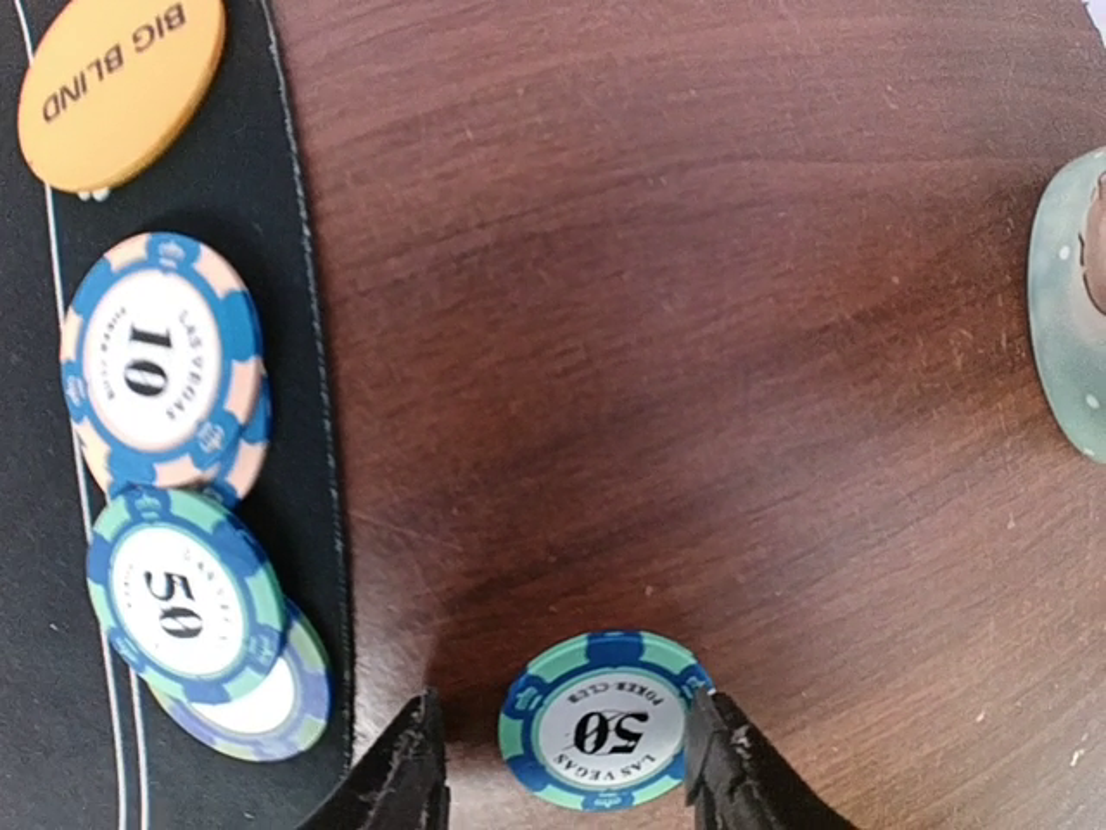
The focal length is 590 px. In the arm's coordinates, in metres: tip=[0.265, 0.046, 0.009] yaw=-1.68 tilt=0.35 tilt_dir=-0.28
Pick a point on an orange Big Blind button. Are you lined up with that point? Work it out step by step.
Orange Big Blind button: pixel (121, 73)
Spot straight below the gripper: (571, 724)
Error right in the picture ≈ -0.077 m
Error up in the picture ≈ 0.118 m
Picture right, in the arm's axes = (cos(yaw), sin(yaw)) = (cos(-1.68), sin(-1.68)) = (-0.109, -0.994)
Picture up, in the arm's axes = (-sin(yaw), cos(yaw)) = (0.994, -0.109)
Move = error right * picture right + error up * picture up = -0.077 * (-0.109, -0.994) + 0.118 * (0.994, -0.109) = (0.126, 0.064) m
Target = tip + move = (0.265, 0.046) + (0.126, 0.064) = (0.391, 0.110) m
Length of the move = sqrt(0.126^2 + 0.064^2) = 0.141 m
Lined up (within 0.02 m)? 0.141 >= 0.02, so no
